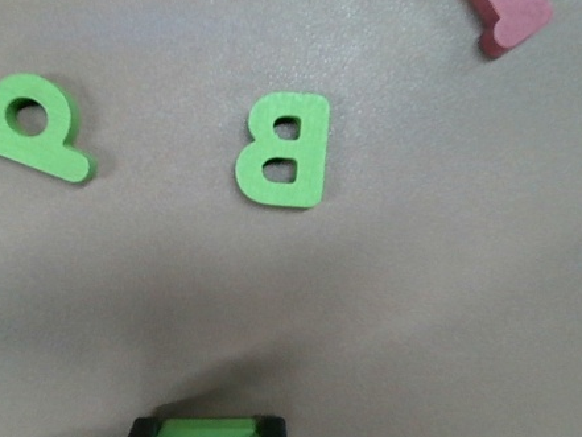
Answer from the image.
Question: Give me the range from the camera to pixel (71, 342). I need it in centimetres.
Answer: 14.7 centimetres

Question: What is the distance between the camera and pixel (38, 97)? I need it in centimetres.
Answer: 13.6 centimetres

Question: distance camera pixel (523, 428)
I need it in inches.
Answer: 6.4 inches

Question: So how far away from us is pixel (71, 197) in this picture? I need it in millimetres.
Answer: 145 millimetres

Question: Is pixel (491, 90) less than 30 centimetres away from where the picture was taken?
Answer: Yep

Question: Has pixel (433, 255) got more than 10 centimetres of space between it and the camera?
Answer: Yep

